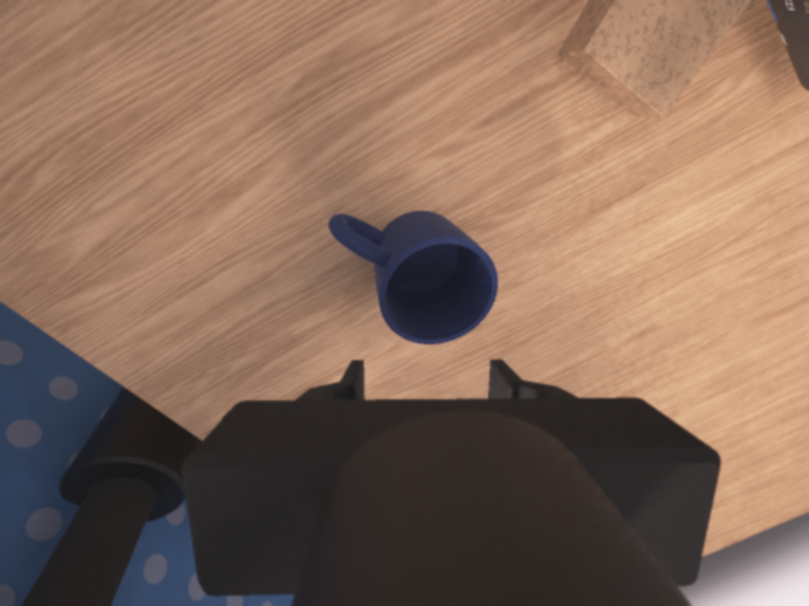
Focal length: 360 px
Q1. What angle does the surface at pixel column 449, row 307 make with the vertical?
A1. 3 degrees

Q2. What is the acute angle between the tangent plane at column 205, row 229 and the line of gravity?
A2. 90 degrees

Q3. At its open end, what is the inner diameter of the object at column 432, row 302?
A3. 63 mm

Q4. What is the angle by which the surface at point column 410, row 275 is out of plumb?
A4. 90 degrees

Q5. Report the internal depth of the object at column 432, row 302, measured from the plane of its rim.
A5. 54 mm

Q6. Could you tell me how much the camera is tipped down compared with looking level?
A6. 58 degrees

